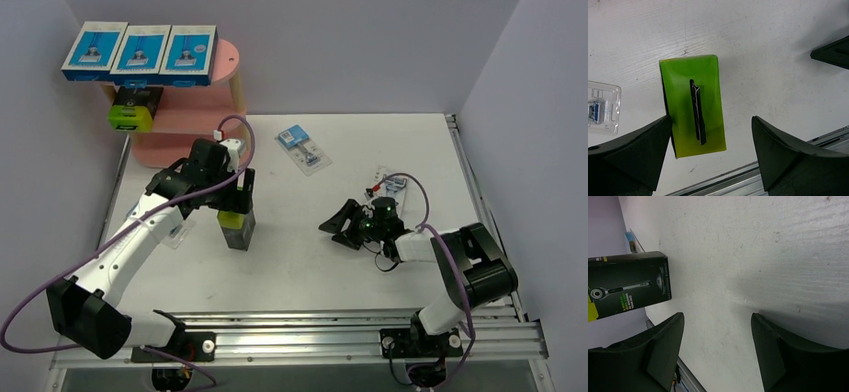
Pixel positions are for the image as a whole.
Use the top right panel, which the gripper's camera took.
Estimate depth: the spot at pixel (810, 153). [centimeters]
I'd say 6.5 centimeters.

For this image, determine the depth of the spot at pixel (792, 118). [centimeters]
That's 37.8 centimeters.

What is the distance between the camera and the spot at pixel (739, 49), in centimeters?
The spot at pixel (739, 49) sits about 32.7 centimeters away.

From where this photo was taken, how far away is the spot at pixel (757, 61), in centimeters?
I'd say 33.7 centimeters.

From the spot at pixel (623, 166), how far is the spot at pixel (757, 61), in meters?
They're about 0.313 meters apart.

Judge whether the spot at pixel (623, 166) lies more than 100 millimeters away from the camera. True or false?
False

